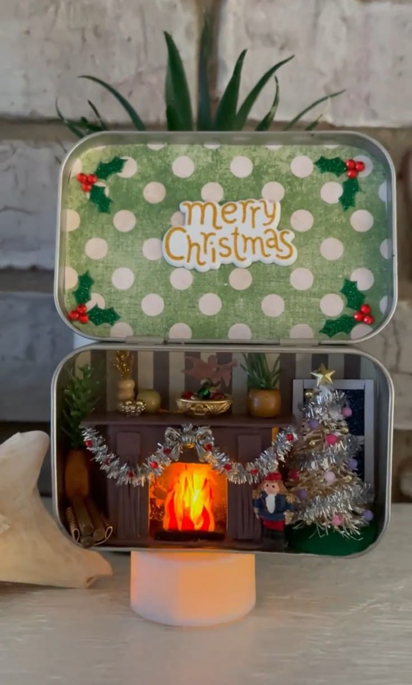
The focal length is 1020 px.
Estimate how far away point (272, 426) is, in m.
0.288
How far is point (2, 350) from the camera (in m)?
0.379
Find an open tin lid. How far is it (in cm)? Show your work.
Position in the image: (228, 238)
Endpoints: (57, 238), (394, 238)
Size in the image = 394 − 57 = 337 px
Real size ≈ 9.4 cm
Distance from the camera = focal length × real size ÷ size in the image = 1020 × 9.4 ÷ 337 = 28.5 cm
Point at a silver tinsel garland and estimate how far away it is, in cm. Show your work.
Position in the image: (201, 450)
Endpoints: (92, 456), (290, 450)
Size in the image = √((290 − 92)² + (456 − 450)²) = 198 px
Real size ≈ 5.6 cm
Distance from the camera = focal length × real size ÷ size in the image = 1020 × 5.6 ÷ 198 = 28.8 cm
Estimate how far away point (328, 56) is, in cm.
37.3
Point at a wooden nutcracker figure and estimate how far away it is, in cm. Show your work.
Position in the image: (274, 511)
Endpoints: (271, 472), (275, 551)
Size in the image = √((275 − 271)² + (551 − 472)²) = 79 px
Real size ≈ 2.2 cm
Distance from the camera = focal length × real size ÷ size in the image = 1020 × 2.2 ÷ 79 = 28.4 cm
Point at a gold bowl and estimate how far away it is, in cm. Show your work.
Position in the image: (204, 406)
Endpoints: (177, 407), (231, 405)
Size in the image = √((231 − 177)² + (407 − 405)²) = 54 px
Real size ≈ 1.5 cm
Distance from the camera = focal length × real size ÷ size in the image = 1020 × 1.5 ÷ 54 = 28.3 cm
